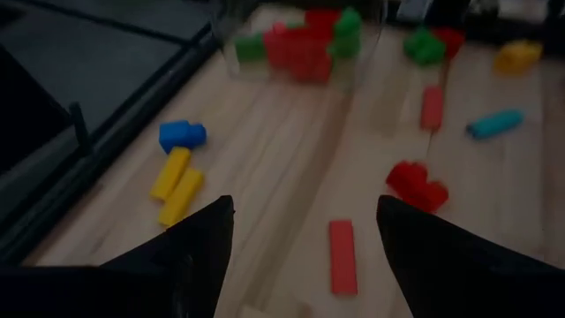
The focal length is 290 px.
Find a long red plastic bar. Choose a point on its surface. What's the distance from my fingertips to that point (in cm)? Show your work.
Where the fingertips would meet: pixel (310, 211), depth: about 11.0 cm
Long red plastic bar: pixel (342, 256), depth: about 29.7 cm
Forward = object depth - fingertip depth = 29.7 - 11.0 = 18.7 cm
Right of the fingertips: about 5.1 cm
Down from the fingertips: about 8.0 cm
Straight-line distance = sqrt(forward^2 + right^2 + down^2) = sqrt(18.7^2 + 5.1^2 + 8.0^2) = 21.0 cm
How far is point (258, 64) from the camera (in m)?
0.47
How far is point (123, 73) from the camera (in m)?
1.84
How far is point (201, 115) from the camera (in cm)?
43.7
